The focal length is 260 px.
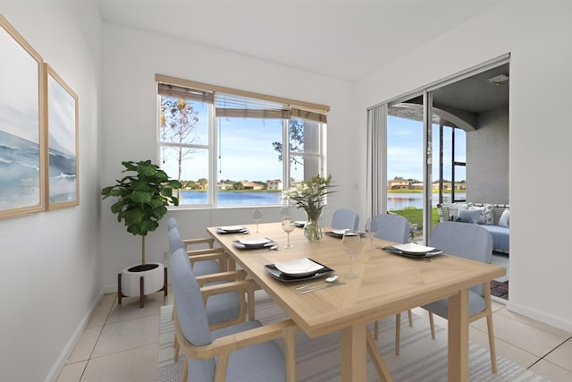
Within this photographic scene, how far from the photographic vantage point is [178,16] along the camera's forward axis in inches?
115

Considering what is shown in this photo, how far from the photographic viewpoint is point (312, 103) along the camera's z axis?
431cm

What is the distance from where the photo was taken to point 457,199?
331 centimetres

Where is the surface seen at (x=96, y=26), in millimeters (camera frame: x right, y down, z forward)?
(-2022, -1751, 2727)

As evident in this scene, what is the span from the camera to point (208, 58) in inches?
141

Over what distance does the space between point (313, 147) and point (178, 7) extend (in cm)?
271

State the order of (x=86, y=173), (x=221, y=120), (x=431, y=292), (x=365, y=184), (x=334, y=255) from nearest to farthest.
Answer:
(x=431, y=292) < (x=334, y=255) < (x=86, y=173) < (x=221, y=120) < (x=365, y=184)

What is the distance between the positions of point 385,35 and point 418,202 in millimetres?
2288

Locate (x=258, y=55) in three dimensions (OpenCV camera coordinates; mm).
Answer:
(-404, -2000, 3795)

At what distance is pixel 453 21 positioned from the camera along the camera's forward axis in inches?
117

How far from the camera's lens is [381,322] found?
90.1 inches

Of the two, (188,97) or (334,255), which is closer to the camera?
(334,255)

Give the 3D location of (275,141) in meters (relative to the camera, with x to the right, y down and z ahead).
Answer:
(-0.17, -0.81, 4.20)

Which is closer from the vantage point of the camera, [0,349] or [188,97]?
[0,349]

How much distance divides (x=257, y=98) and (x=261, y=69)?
469 millimetres

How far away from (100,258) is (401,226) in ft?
10.6

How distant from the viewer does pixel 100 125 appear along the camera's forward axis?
2.92 m

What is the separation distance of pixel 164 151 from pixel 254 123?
4.49 feet

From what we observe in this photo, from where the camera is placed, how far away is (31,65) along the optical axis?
4.57 ft

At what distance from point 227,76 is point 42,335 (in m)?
3.37

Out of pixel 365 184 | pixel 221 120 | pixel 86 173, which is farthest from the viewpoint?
pixel 365 184

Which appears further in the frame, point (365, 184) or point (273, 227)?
point (365, 184)

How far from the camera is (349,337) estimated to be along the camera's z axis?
1001 mm
